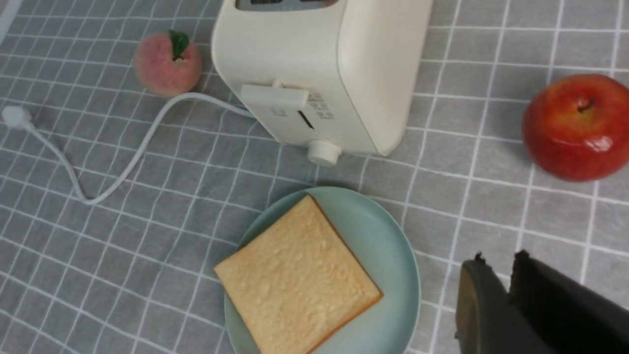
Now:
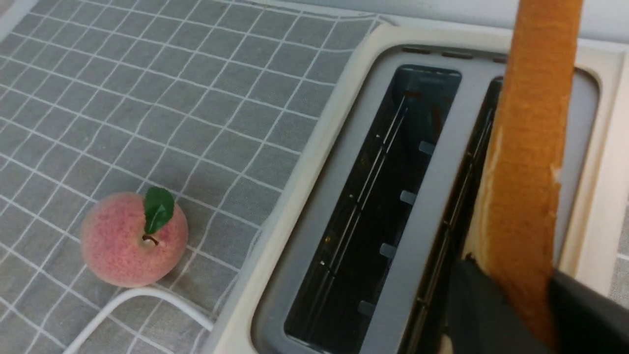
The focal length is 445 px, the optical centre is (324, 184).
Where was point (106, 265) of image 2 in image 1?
[154, 76]
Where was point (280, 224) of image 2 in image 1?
out of view
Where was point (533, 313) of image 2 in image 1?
on the gripper
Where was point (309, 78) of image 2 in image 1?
out of view
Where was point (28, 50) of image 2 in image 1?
out of view
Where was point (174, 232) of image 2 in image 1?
[193, 54]
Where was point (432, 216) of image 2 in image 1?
out of view
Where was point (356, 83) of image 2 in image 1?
out of view
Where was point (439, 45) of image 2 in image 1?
out of view
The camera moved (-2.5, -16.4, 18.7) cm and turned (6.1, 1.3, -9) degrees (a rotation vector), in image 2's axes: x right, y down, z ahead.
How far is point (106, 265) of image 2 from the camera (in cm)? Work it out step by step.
Match in image 1: (154, 76)
Lens distortion: small
Without the rotation = (154, 76) rotated by (-6.1, -1.3, 9) degrees = (162, 99)
Shift in y = 99 − 265 = -166 px
Pixels from centre = 99 − 184 = -85 px
Depth = (focal length × move down − pixels from centre × move ahead) ÷ shift = (445 × (-16.4) − (-85) × 18.7) ÷ (-166) = (-7298 − (-1589.5)) ÷ (-166) = -5708.5 ÷ (-166) = 34.4 cm
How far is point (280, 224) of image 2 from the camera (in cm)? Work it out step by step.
Match in image 1: out of view, so can't triangulate
Depth ≈ 18.6 cm
